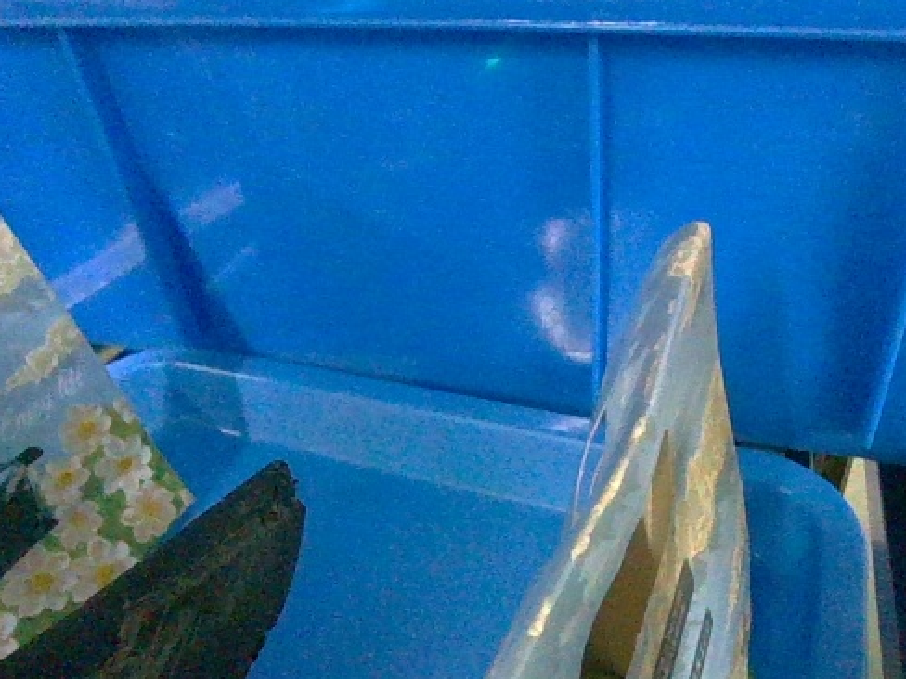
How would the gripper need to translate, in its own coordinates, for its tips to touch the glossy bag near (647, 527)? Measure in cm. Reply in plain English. 0.6 centimetres to the right, 0.8 centimetres down and 0.0 centimetres forward.
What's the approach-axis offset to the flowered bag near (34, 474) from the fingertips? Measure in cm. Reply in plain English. Around 11.0 centimetres forward.
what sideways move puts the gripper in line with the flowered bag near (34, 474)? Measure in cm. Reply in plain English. Approximately 17.9 centimetres to the left.
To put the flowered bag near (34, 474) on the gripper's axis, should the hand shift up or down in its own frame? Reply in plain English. Shift down.
